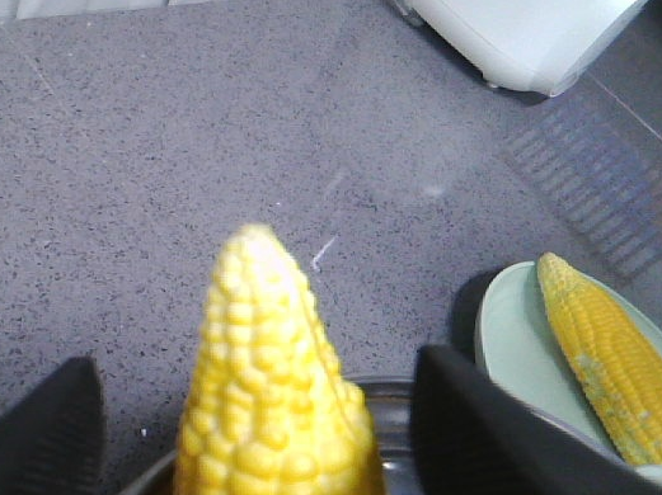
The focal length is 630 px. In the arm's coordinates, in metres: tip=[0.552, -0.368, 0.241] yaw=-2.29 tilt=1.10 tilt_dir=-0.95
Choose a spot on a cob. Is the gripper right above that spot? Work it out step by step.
Cob: at (627, 381)
Going straight down, the gripper lands at: (257, 389)
Gap right in the image ≈ 0.296 m
Gap up in the image ≈ 0.110 m
Image right, in the arm's axes = (cos(yaw), sin(yaw)) = (cos(-2.29), sin(-2.29)) = (-0.659, -0.752)
Image up, in the arm's axes = (-sin(yaw), cos(yaw)) = (0.752, -0.659)
Move = gap right × image right + gap up × image up = 0.296 × (-0.659, -0.752) + 0.110 × (0.752, -0.659) = (-0.112, -0.295) m
Target = tip + move = (0.552, -0.368) + (-0.112, -0.295) = (0.440, -0.663) m
Distance to move = √((-0.112)² + (-0.295)²) = 0.316 m
Lined up (within 0.02 m)? 0.316 ≥ 0.02, so no
